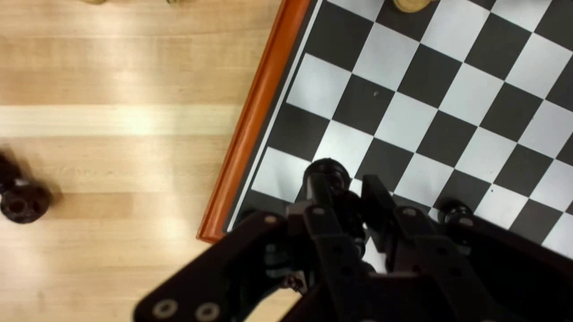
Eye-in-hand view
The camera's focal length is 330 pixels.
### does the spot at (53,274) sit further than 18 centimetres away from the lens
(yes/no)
yes

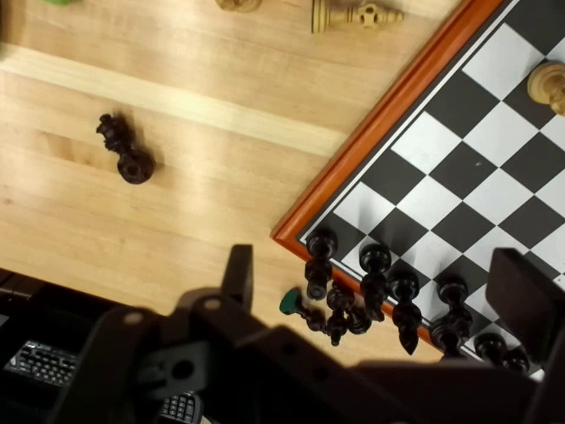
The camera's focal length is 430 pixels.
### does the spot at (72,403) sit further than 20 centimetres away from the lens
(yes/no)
no

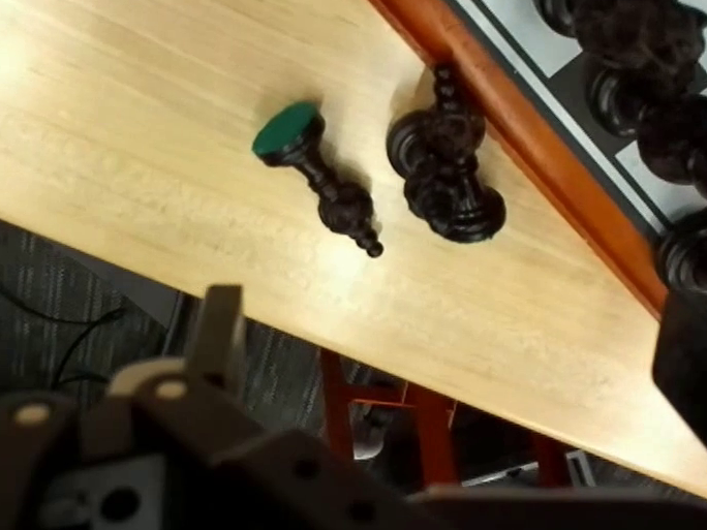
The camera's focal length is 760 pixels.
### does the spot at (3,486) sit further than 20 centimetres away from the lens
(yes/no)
no

